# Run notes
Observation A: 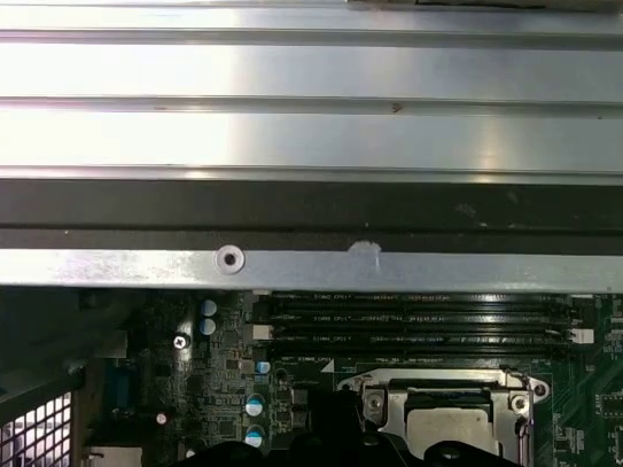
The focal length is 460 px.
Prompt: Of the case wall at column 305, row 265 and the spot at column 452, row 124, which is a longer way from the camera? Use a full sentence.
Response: From the camera's viewpoint, the farther of the case wall at column 305, row 265 and the spot at column 452, row 124 is the spot at column 452, row 124.

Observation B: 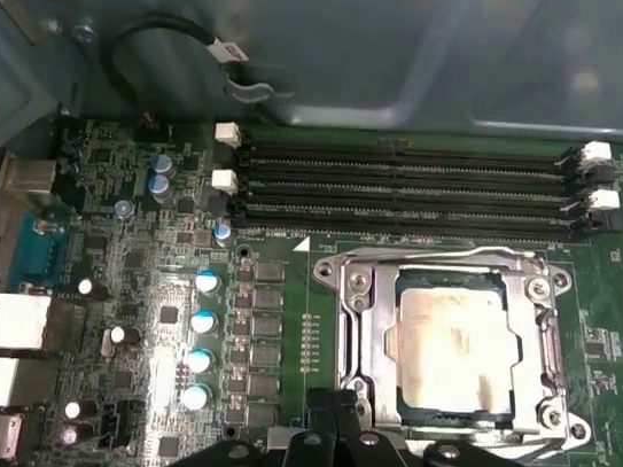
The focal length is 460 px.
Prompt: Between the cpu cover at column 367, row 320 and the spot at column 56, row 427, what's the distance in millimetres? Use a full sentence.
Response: The segment joining the cpu cover at column 367, row 320 and the spot at column 56, row 427 has a length of 116 mm.

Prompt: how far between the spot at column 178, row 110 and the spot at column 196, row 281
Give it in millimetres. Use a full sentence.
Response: The direct distance between the spot at column 178, row 110 and the spot at column 196, row 281 works out to 73 mm.

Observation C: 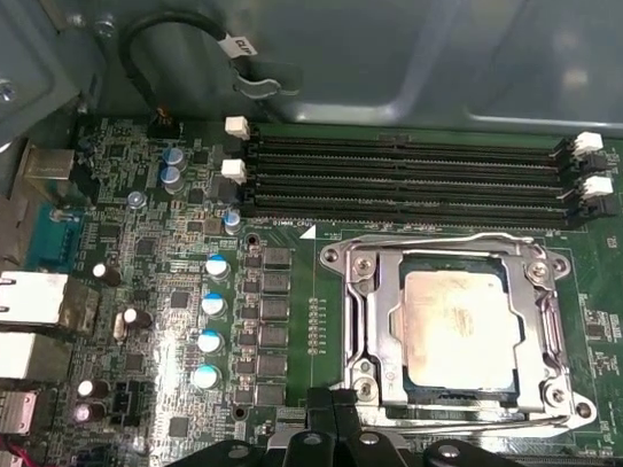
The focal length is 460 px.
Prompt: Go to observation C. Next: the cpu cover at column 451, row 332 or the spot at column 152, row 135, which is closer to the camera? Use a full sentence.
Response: Of the cpu cover at column 451, row 332 and the spot at column 152, row 135, the camera is closer to the cpu cover at column 451, row 332.

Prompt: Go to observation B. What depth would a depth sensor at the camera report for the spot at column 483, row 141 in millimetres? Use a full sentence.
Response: Measured from the camera, the spot at column 483, row 141 is 197 mm away.

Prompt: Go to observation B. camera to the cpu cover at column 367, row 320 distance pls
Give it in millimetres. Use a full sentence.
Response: The camera is separated from the cpu cover at column 367, row 320 by 168 mm.

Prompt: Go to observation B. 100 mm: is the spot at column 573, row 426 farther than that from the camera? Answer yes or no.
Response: Yes.

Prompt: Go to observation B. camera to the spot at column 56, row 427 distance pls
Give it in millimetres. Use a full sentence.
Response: Measured from the camera, the spot at column 56, row 427 is 156 mm away.

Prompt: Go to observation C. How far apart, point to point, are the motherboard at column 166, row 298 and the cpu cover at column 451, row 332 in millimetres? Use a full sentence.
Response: The segment joining the motherboard at column 166, row 298 and the cpu cover at column 451, row 332 has a length of 109 mm.

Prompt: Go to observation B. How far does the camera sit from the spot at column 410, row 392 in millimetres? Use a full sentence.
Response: The z-distance from the camera to the spot at column 410, row 392 is 160 mm.

